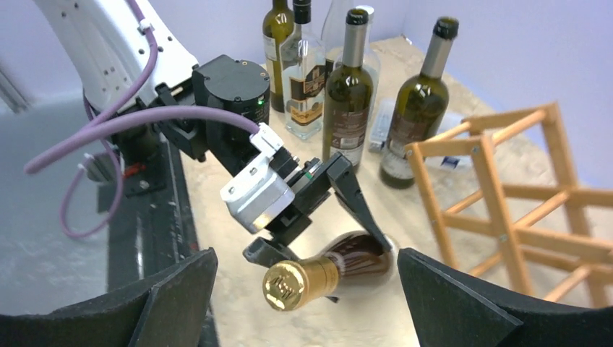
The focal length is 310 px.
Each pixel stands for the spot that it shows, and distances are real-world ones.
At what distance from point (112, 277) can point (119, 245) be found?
54 mm

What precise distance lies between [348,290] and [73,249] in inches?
17.96

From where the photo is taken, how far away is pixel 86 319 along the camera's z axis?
2.34 inches

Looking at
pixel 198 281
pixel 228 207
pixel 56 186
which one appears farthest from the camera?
pixel 56 186

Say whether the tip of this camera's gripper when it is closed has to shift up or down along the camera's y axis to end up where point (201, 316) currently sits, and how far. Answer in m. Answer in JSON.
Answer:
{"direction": "down", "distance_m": 0.018}

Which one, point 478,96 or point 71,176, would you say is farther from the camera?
point 478,96

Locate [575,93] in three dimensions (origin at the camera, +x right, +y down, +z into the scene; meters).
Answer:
(0.489, -0.155, 0.575)

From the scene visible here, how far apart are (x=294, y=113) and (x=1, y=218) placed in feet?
1.769

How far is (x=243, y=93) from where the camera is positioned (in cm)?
26.1

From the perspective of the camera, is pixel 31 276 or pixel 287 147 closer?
pixel 31 276

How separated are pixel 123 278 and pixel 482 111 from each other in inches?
31.30

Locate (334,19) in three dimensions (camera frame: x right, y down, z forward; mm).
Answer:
(44, -313, 618)

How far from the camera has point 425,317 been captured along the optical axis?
11.2 centimetres

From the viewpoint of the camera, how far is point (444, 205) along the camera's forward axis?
0.559 m

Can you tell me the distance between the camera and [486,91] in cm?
75.4

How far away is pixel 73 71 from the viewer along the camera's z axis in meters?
0.726

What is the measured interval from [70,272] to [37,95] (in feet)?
1.678

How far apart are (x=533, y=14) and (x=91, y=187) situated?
907 millimetres

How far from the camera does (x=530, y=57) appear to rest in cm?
63.5

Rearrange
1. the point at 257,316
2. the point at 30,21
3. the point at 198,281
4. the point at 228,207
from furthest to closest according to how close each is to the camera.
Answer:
the point at 30,21
the point at 257,316
the point at 228,207
the point at 198,281

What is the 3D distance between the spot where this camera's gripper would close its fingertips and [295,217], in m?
0.169

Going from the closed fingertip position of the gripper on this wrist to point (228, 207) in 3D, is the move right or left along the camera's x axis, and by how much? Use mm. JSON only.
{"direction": "left", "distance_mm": 55}

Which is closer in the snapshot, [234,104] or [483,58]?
[234,104]

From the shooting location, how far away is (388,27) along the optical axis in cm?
96.1

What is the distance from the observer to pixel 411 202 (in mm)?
565

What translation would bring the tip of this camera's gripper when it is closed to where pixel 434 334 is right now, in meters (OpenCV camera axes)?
(0.043, 0.017, -0.042)

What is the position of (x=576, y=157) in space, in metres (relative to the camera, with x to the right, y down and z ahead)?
(0.515, -0.039, 0.603)
